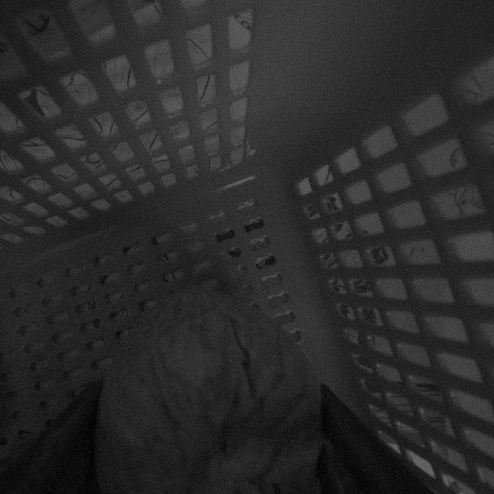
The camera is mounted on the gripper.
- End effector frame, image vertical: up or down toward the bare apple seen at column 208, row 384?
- Up.
